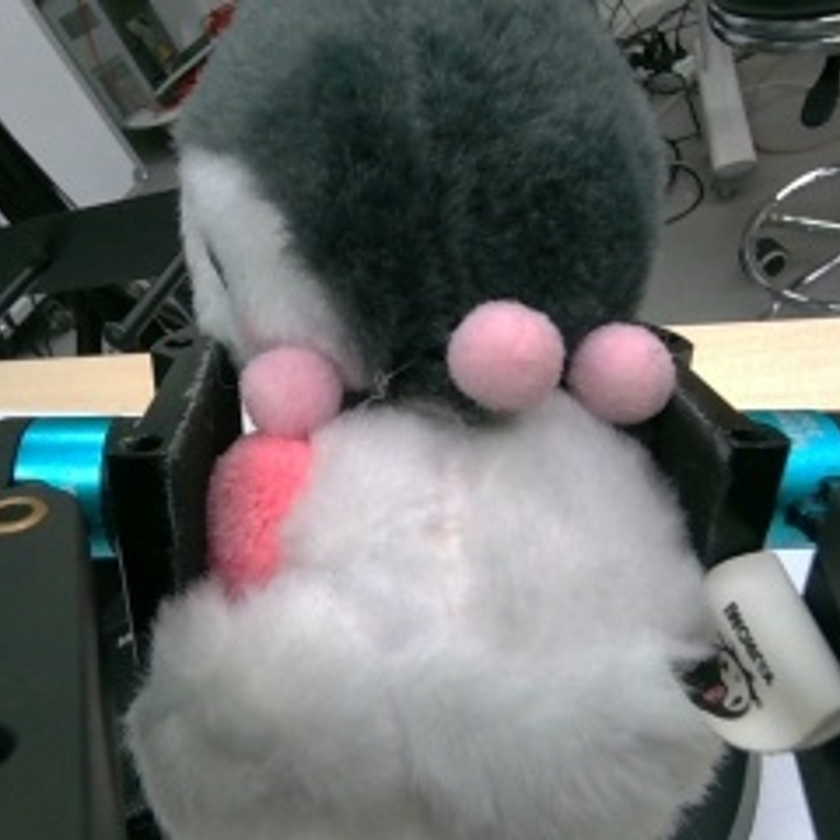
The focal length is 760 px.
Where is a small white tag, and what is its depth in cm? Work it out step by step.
Location: (771, 694)
Edge pixels: (707, 580), (802, 747)
Apparent span = √((802 - 707)² + (747 - 580)²) = 192 px
Physical span ≈ 1.8 cm
Depth = focal length · physical span / apparent span = 760 · 1.8 / 192 = 7.1 cm
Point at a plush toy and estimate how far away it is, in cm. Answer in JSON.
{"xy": [432, 638], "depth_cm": 7.5}
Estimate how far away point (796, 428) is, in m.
0.086
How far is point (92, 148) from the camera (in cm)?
260.5
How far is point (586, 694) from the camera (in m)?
0.071
